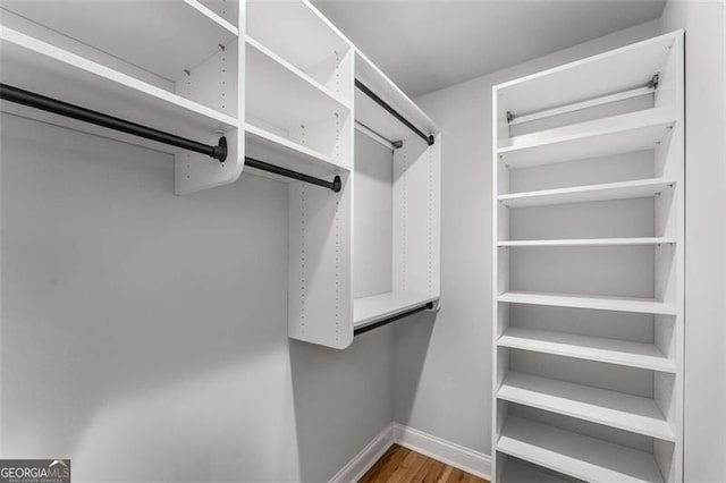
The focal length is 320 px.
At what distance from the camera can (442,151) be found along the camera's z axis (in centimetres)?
226

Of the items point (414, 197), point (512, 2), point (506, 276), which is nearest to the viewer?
point (512, 2)

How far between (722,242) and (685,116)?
643mm

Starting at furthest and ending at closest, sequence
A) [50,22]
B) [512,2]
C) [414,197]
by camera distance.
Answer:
[414,197] → [512,2] → [50,22]

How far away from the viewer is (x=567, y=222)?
183 cm

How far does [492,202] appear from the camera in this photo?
72.9 inches

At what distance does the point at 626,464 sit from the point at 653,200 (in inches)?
51.2

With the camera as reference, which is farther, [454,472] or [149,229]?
[454,472]

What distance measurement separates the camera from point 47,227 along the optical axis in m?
0.86

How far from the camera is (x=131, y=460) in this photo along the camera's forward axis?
101 centimetres

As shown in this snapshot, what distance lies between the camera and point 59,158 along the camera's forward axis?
877mm

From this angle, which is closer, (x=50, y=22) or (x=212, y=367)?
(x=50, y=22)

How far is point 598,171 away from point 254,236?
1819mm

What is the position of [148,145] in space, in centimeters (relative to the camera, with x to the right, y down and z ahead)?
(-70, -31, 105)

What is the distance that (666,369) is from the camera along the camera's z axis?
1310 mm

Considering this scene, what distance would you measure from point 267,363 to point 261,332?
0.48 feet

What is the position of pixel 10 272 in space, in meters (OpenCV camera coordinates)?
(-0.88, 0.08, 0.80)

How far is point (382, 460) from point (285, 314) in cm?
141

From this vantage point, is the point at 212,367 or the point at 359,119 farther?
the point at 359,119

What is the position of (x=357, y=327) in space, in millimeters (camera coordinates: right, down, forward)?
(-24, 396, 1493)

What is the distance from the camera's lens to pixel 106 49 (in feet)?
3.07

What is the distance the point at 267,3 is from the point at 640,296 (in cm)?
212

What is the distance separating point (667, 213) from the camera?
1.40 m
